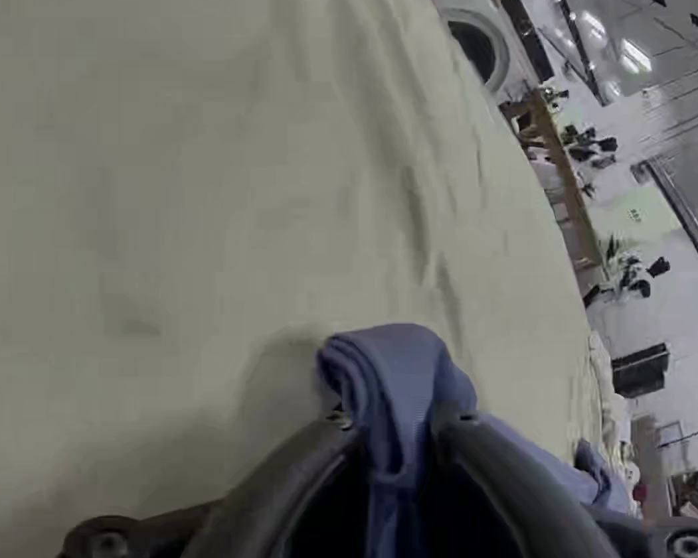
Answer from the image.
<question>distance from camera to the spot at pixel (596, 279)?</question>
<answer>Depth: 3.910 metres.</answer>
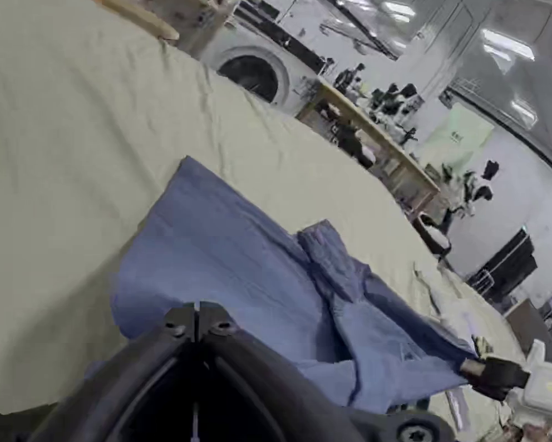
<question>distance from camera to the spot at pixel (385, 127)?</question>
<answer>Depth: 4.538 metres.</answer>
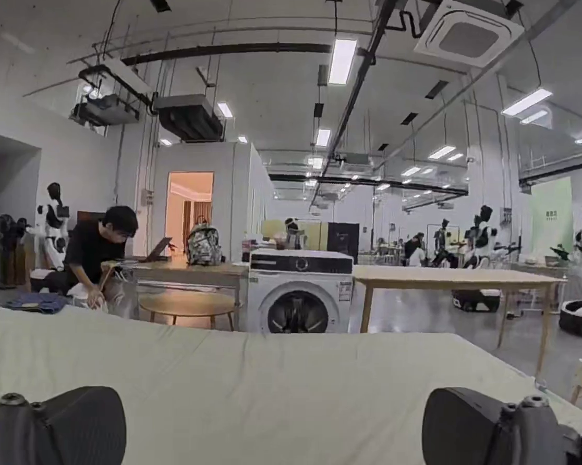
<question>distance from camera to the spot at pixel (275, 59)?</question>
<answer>Depth: 6.528 metres.</answer>
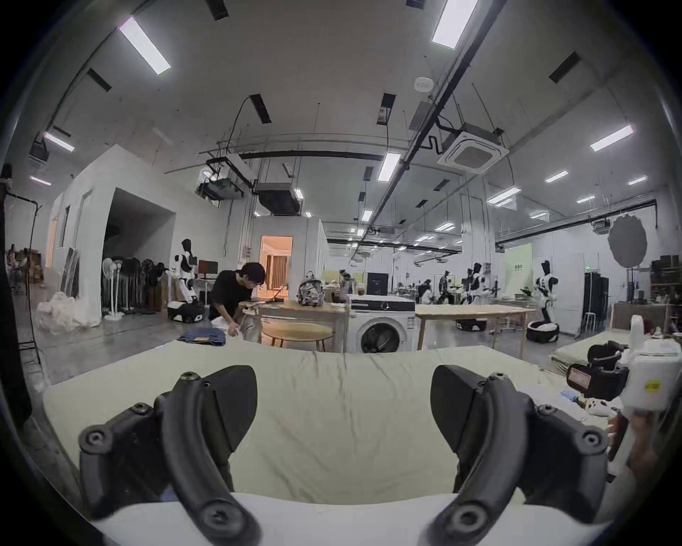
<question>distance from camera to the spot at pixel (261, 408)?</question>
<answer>Depth: 0.509 metres.</answer>
